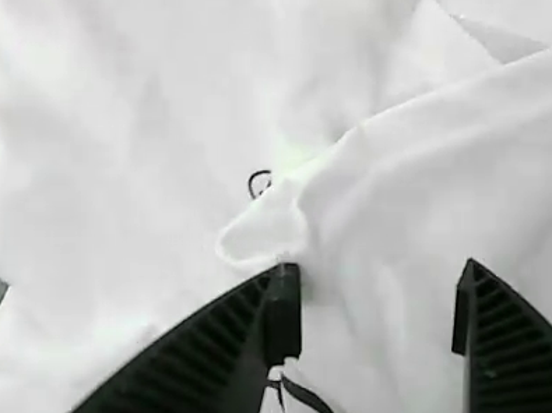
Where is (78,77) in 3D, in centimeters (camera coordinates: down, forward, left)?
(-3.1, 15.3, 4.6)

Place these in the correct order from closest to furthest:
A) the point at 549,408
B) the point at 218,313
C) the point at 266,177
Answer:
the point at 549,408, the point at 218,313, the point at 266,177

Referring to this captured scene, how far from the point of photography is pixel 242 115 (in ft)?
0.505

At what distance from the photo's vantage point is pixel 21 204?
169mm

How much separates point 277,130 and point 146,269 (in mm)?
52

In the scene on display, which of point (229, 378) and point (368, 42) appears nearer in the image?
point (229, 378)

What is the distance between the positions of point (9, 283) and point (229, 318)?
97 mm

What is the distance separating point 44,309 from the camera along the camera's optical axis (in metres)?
0.180

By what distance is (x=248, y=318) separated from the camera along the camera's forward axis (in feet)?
0.380

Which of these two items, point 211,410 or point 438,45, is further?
point 438,45

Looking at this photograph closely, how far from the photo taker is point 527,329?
0.332 ft

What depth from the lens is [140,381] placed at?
0.096 meters

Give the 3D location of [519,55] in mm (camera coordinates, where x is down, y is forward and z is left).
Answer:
(-35, 143, -57)

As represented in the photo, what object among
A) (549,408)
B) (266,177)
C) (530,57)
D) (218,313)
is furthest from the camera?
(266,177)

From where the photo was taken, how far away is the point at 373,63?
145mm

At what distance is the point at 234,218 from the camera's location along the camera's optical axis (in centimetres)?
16.3

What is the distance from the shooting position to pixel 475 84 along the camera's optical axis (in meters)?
0.140

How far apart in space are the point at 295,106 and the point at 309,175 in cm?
1.7

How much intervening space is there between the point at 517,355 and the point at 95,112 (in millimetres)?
110

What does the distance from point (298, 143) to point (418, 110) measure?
0.098 ft

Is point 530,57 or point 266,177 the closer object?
point 530,57

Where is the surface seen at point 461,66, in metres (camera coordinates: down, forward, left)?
(-0.033, 0.144, -0.043)

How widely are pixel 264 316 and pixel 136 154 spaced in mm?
63
